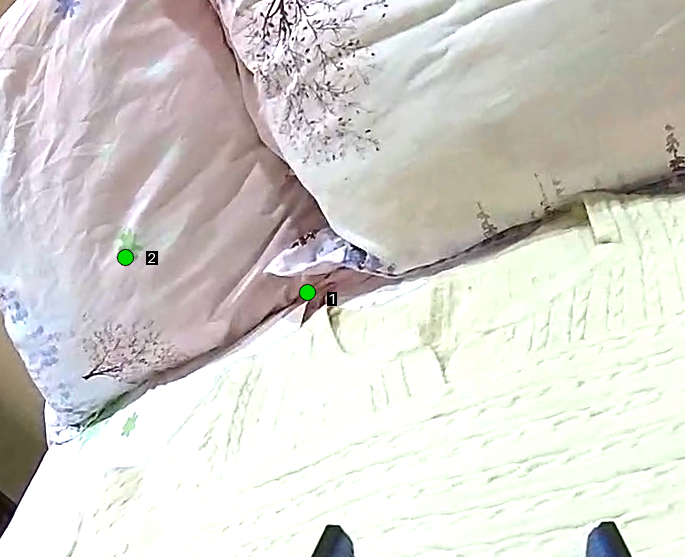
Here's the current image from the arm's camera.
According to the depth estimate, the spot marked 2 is forty-two centimetres from the camera.
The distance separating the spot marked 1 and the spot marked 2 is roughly fifteen centimetres.
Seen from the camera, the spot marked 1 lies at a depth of forty-four centimetres.
